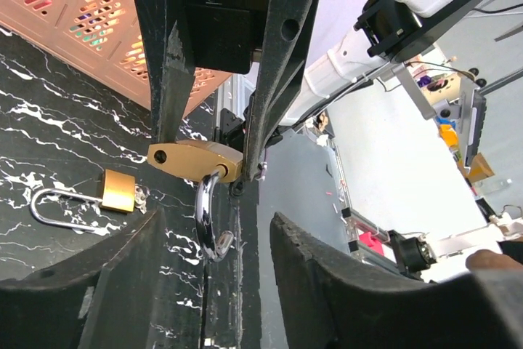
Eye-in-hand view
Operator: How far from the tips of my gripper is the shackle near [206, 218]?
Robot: 1.3 cm
